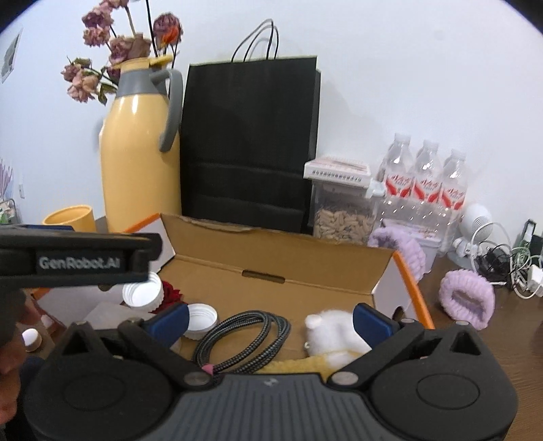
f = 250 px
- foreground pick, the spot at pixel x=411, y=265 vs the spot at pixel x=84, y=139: The spot at pixel x=411, y=265
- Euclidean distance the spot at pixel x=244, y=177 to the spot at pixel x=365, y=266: 25.4 centimetres
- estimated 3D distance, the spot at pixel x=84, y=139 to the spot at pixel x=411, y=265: 96.4 centimetres
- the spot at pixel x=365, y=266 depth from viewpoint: 29.7 centimetres
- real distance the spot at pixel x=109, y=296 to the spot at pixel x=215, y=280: 13.9 centimetres
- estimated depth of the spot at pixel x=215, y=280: 32.0 centimetres
